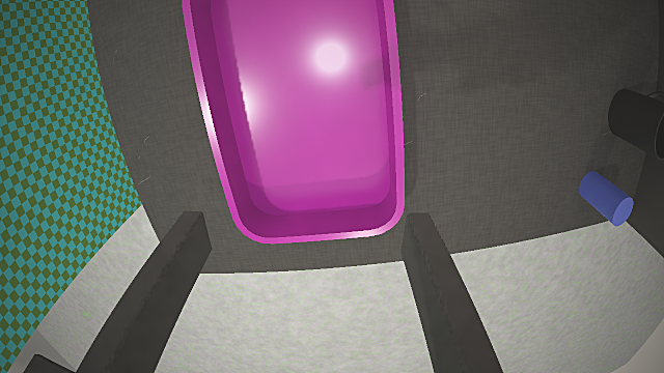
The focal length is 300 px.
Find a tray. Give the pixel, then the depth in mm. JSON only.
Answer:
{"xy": [302, 114], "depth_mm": 286}

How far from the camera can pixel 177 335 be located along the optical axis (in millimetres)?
1831

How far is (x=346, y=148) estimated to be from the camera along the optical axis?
30.1 centimetres

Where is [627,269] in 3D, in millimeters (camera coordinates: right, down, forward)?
(2393, 677, 1511)

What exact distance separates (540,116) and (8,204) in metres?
0.774

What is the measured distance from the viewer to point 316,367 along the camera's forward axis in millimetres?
1913

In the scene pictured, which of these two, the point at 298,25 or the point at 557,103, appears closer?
the point at 298,25

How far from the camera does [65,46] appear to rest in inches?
15.66

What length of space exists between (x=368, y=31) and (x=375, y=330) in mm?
1769

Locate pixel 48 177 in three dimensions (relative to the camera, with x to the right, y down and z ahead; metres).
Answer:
(-0.526, -0.016, 0.377)

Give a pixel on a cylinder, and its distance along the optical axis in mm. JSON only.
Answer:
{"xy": [606, 198], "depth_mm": 262}

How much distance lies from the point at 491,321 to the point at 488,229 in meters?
1.791

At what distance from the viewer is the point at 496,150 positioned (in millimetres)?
299

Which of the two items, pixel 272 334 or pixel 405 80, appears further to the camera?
pixel 272 334

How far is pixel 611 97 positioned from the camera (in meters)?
0.256

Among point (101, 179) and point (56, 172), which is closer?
point (56, 172)

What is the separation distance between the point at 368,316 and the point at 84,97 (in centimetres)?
165.9

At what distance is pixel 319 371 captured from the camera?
194.4cm

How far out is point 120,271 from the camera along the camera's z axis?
5.106 feet

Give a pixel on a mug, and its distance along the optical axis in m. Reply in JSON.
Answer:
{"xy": [639, 120], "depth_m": 0.211}
